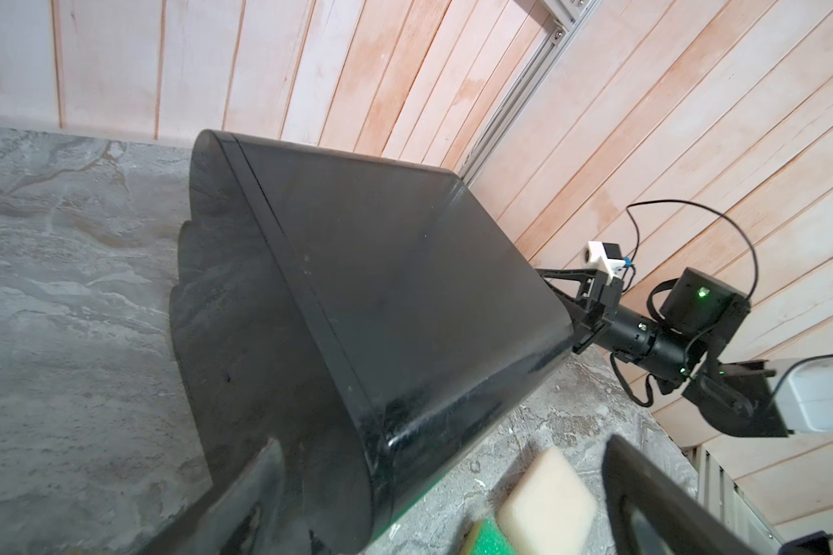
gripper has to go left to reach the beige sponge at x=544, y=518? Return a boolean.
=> false
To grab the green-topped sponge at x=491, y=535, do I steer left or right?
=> Right!
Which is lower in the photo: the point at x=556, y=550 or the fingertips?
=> The point at x=556, y=550 is lower in the photo.
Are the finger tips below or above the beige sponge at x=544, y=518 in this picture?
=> In the picture, the finger tips are above the beige sponge at x=544, y=518.
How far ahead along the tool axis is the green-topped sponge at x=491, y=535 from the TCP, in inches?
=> About 3.7 inches.
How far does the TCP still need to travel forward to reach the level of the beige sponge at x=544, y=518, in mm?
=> About 116 millimeters, forward only.
